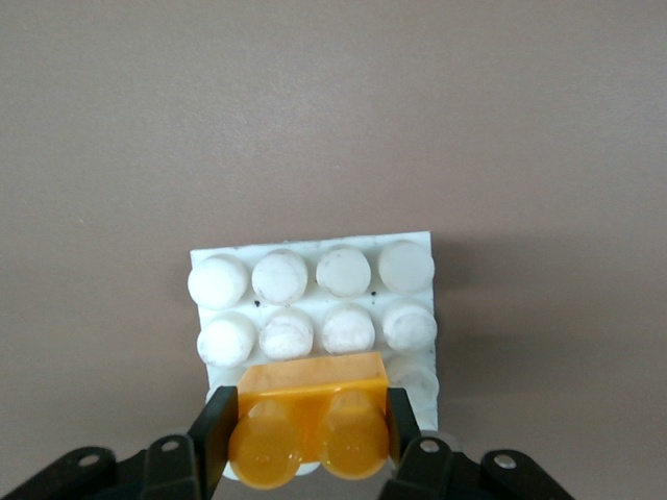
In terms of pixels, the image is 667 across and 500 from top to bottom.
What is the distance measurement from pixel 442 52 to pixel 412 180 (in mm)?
66

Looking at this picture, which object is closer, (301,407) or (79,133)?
(301,407)

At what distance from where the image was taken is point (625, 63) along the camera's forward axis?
0.677ft

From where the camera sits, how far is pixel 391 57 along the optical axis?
0.671ft

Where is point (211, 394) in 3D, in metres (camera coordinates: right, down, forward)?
(-0.066, 0.074, 0.212)

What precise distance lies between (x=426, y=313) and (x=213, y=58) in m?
0.169

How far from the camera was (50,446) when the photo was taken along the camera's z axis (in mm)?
236

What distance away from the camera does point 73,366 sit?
228 millimetres

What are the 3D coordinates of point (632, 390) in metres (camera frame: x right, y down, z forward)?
(0.174, 0.080, 0.236)

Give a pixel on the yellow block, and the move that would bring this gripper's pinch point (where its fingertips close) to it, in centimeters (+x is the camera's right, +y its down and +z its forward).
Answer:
(313, 391), offset (0.1, -0.9, -0.8)

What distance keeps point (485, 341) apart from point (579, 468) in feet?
0.340

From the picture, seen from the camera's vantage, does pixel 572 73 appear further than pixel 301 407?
Yes

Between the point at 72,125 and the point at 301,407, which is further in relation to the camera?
the point at 72,125

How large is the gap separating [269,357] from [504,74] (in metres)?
0.190

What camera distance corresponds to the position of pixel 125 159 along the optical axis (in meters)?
0.211

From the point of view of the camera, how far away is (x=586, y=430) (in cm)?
23.9

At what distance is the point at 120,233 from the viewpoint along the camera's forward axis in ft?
0.712

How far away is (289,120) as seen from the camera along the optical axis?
209 millimetres
